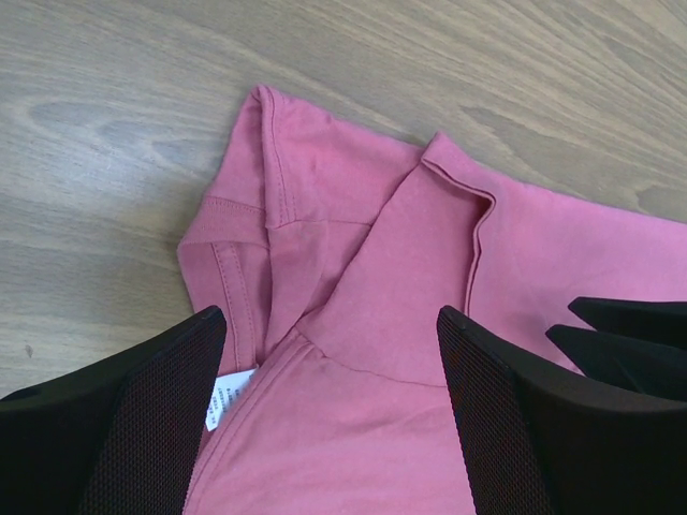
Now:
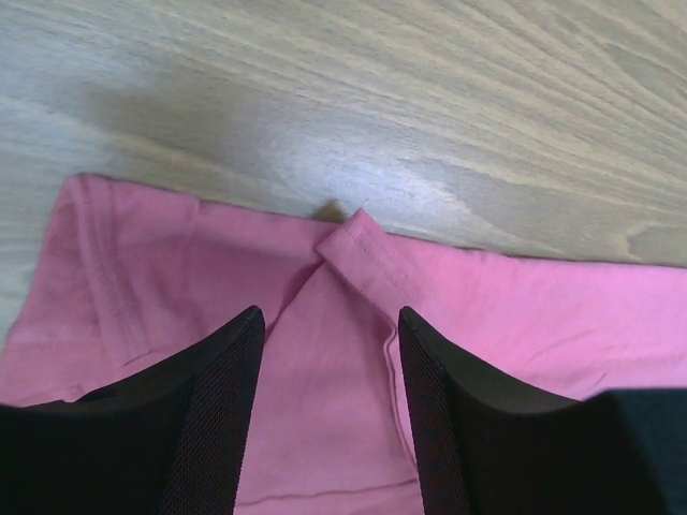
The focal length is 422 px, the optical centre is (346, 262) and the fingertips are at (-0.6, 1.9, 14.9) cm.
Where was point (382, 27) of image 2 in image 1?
[448, 11]
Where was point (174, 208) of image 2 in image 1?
[318, 115]
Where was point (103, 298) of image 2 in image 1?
[271, 172]
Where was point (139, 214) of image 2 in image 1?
[297, 115]
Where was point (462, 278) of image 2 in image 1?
[510, 198]
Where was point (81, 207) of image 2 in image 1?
[265, 104]
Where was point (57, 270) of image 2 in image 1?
[240, 152]
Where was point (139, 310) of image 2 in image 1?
[293, 185]
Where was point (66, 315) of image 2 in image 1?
[243, 184]
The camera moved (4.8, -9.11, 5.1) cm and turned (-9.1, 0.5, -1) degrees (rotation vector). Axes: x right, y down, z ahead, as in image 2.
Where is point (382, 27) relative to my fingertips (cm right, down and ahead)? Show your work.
In image 1: (448, 11)
Lens distortion: small
With the camera's turn undone = (448, 11) rotated by (9.1, -0.5, 1) degrees = (461, -87)
Disparity in y = -87 - 27 = -114 px
Pixels from centre = -87 - 262 = -349 px
Depth = (focal length * move down - pixels from centre * move ahead) / disparity = (422 * (-9.11) - (-349) * 5.1) / (-114) = (-3844.42 - (-1779.9)) / (-114) = -2064.52 / (-114) = 18.1 cm
Right of the camera = (x - centre x) * depth / focal length = (382 - 346) * 18.1 / 422 = 1.5 cm
Down from the camera = (y - centre y) * depth / focal length = (27 - 262) * 18.1 / 422 = -10.1 cm
Offset = (right, down, depth) - fingertips = (1.5, -10.1, 18.1) - (-0.6, 1.9, 14.9) = (2.1, -12.0, 3.2) cm
Between the fingers? no
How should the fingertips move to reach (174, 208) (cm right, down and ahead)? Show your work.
In image 1: (318, 115)
Lens distortion: small
With the camera's turn undone = (318, 115) rotated by (9.1, -0.5, 1) degrees = (315, 34)
Disparity in y = 34 - 208 = -174 px
Pixels from centre = 34 - 262 = -228 px
Depth = (focal length * move down - pixels from centre * move ahead) / disparity = (422 * (-9.11) - (-228) * 5.1) / (-174) = (-3844.42 - (-1162.8)) / (-174) = -2681.62 / (-174) = 15.4 cm
Right of the camera = (x - centre x) * depth / focal length = (174 - 346) * 15.4 / 422 = -6.3 cm
Down from the camera = (y - centre y) * depth / focal length = (208 - 262) * 15.4 / 422 = -2.0 cm
Offset = (right, down, depth) - fingertips = (-6.3, -2.0, 15.4) - (-0.6, 1.9, 14.9) = (-5.7, -3.9, 0.5) cm
Between the fingers? no
